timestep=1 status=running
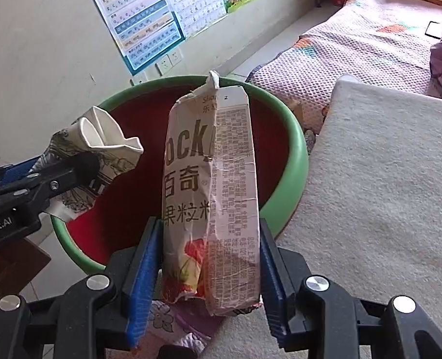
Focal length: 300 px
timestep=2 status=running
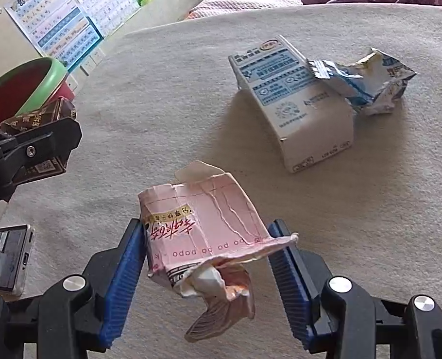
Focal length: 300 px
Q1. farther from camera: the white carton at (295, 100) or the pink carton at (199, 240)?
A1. The white carton

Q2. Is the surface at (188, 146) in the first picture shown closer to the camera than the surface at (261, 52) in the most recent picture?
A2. Yes

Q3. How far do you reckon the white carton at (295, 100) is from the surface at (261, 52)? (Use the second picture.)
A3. 0.065 m

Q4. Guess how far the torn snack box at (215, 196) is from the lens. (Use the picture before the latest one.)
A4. 0.104 m

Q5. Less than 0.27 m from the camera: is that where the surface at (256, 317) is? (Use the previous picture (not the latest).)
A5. Yes

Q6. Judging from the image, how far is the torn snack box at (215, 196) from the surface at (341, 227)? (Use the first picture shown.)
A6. 0.158 m

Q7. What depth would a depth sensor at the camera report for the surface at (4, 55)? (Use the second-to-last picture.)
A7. 0.905 m

